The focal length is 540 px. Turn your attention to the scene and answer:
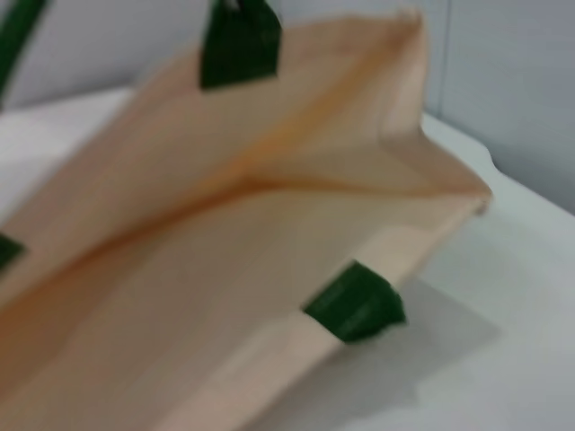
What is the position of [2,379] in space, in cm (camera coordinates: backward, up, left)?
(-32.6, -9.7, 17.3)

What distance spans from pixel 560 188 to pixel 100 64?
566 mm

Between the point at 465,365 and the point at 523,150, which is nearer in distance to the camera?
the point at 465,365

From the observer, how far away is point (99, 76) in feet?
2.362

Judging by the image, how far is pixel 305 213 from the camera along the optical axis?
386 millimetres

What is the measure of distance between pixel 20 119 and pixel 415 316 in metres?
0.535

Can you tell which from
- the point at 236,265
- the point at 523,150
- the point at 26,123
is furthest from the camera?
the point at 26,123

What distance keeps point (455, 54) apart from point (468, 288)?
0.883 ft

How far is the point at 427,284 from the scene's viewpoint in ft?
1.211

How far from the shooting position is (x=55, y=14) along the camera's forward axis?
66.3 cm

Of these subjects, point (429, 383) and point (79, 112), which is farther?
point (79, 112)

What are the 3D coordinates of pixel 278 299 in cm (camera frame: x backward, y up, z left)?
(-33.9, -5.2, 1.0)

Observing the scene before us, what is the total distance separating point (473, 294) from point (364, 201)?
93mm

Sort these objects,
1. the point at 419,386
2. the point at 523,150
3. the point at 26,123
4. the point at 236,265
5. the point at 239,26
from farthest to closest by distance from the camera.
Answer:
1. the point at 26,123
2. the point at 523,150
3. the point at 236,265
4. the point at 419,386
5. the point at 239,26

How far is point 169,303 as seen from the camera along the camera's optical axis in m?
0.353

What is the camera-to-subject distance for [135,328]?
342 mm

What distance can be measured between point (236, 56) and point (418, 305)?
20.3 cm

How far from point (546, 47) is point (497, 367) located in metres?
0.260

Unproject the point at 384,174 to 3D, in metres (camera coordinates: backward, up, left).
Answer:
(-0.362, 0.028, -0.061)

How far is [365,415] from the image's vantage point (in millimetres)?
289

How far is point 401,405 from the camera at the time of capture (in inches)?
11.51

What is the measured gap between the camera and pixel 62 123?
0.633m
